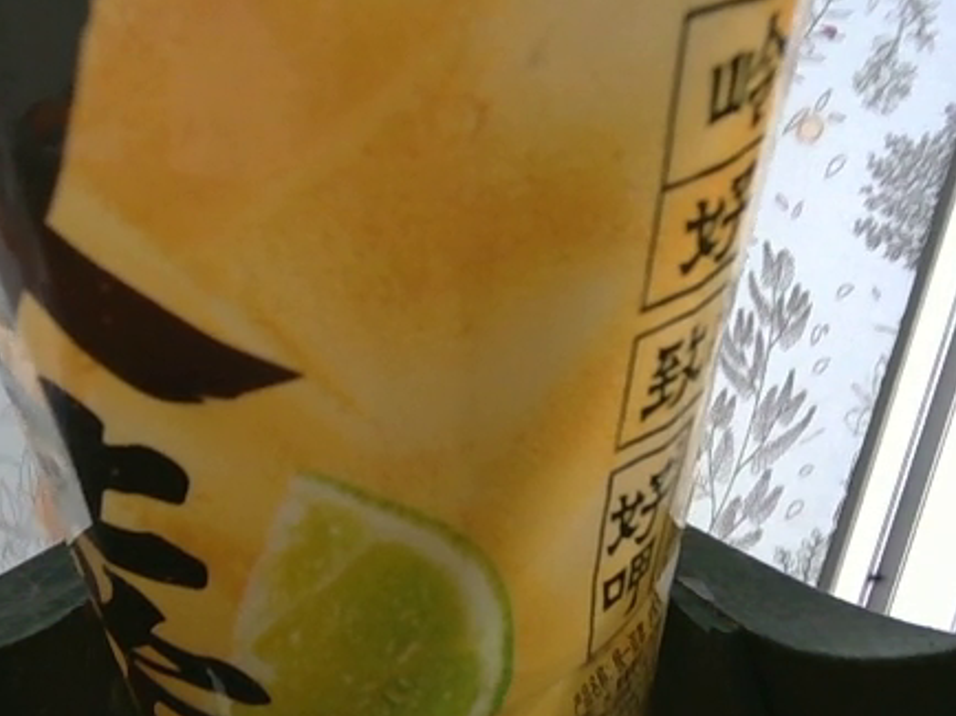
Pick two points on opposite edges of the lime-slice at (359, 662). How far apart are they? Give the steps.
Physical span ≈ 2.3 cm
Edges: (238, 622), (496, 708)
Apparent span = √((496 - 238)² + (708 - 622)²) = 272 px
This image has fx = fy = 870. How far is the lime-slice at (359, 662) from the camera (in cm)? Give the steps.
Depth = focal length × physical span / apparent span = 870 × 2.3 / 272 = 7.4 cm
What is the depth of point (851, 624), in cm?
7.4
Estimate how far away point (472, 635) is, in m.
0.069
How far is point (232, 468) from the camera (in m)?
0.060
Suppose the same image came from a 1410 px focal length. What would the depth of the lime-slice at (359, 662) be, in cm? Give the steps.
Depth = focal length × physical span / apparent span = 1410 × 2.3 / 272 = 11.9 cm
